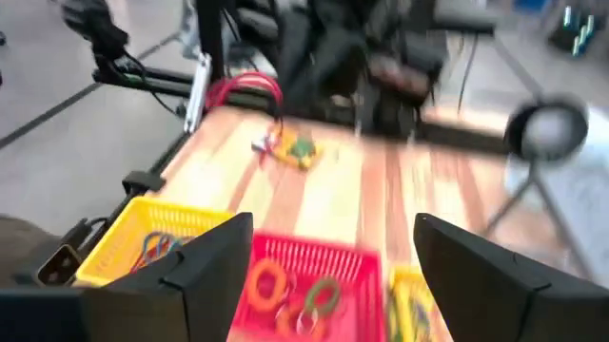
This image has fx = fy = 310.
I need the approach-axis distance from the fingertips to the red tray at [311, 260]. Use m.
0.219
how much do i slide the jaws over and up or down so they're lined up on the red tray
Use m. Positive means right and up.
(-0.003, -0.177)
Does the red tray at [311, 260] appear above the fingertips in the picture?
no
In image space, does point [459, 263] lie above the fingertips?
no
